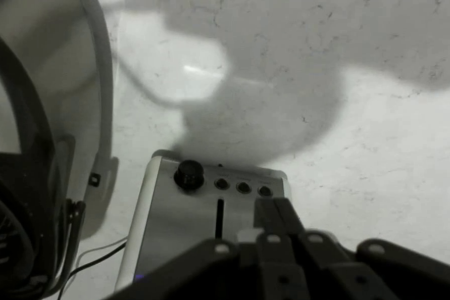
How wide does the black knob measure?
2.9 centimeters
Using depth, how far is the black knob at (188, 175) from the toaster at (180, 221)?
4.6 centimeters
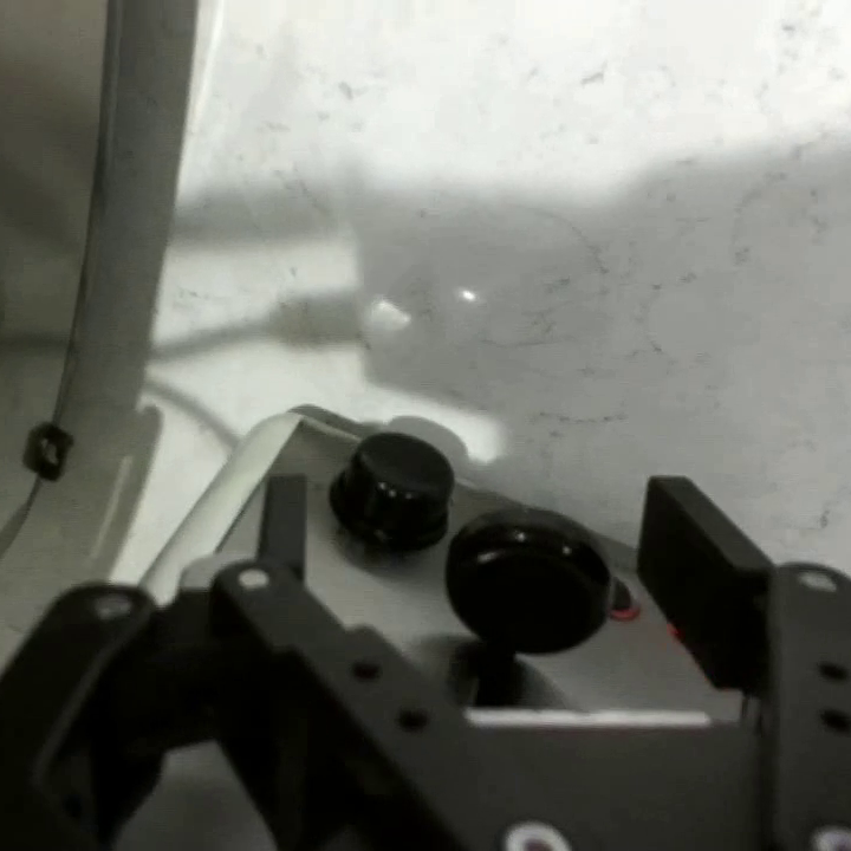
How wide does the small black dial measure?
2.6 centimeters
